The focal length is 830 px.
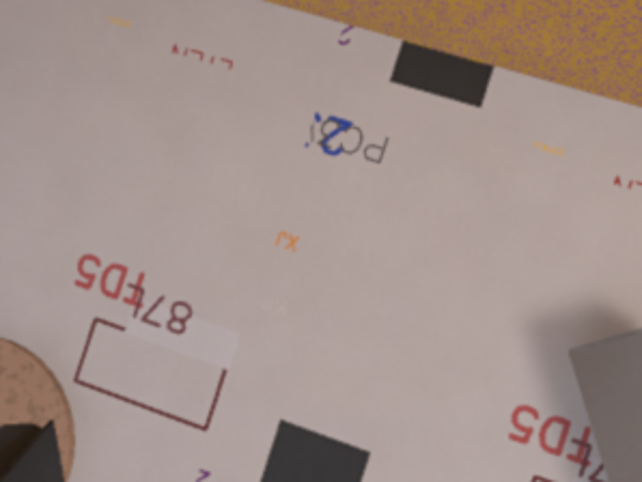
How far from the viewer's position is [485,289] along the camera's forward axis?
0.318 m

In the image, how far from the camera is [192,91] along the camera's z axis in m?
0.357

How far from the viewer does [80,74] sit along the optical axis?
37.3cm

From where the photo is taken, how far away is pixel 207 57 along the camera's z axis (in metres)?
0.356

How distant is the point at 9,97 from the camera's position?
382mm

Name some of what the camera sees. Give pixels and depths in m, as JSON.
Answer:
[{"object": "block", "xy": [630, 427], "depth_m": 0.279}]

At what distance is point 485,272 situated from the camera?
1.043 feet

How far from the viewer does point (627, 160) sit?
0.996 ft

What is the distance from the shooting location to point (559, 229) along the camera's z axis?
0.310 meters
